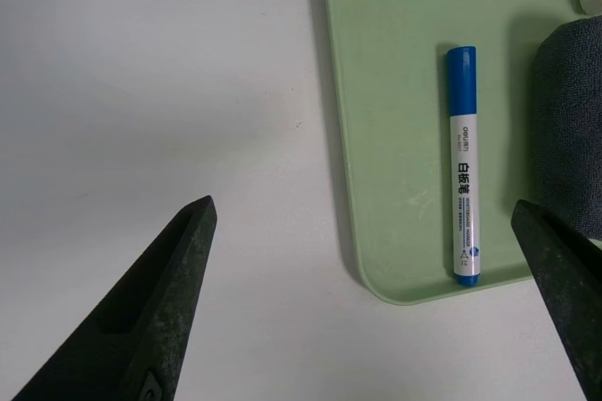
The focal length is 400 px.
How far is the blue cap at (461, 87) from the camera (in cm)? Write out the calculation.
Physical span ~ 3.7 cm
Edges: (461, 47), (462, 114)
Span in the image = sqrt((462 - 461)**2 + (114 - 47)**2) = 67 px
Distance from the camera = focal length * physical span / span in the image = 400 * 3.7 / 67 = 22.1 cm
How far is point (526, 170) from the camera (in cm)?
26.3
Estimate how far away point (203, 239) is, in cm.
11.1
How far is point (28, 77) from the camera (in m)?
0.198
